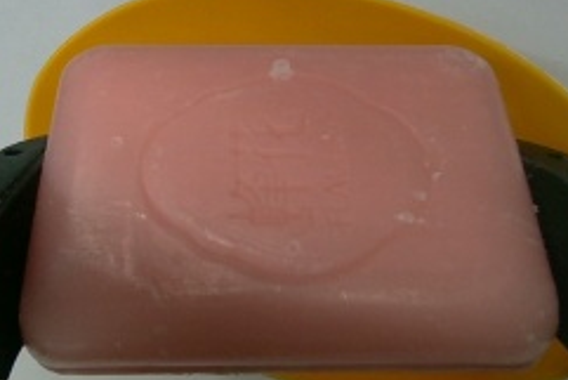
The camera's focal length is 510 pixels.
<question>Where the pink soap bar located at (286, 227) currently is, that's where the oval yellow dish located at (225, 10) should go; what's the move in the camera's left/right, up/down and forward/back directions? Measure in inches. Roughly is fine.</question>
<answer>right: 0 inches; down: 2 inches; back: 2 inches</answer>
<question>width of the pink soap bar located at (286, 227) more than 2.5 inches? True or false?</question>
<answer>false</answer>
